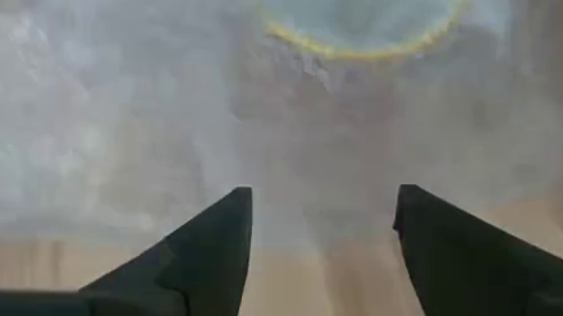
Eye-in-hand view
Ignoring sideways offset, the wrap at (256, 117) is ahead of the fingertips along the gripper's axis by 13.2 centimeters.
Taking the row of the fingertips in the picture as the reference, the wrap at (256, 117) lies above it.
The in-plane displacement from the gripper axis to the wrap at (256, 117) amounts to 2.6 centimeters to the left and 2.2 centimeters down.
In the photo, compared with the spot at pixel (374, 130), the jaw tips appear lower.
